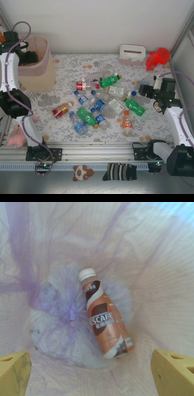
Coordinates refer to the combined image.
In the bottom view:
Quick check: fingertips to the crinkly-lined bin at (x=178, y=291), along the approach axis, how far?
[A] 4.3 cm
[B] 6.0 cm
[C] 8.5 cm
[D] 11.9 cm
[D]
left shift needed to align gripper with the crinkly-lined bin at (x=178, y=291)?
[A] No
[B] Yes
[A]
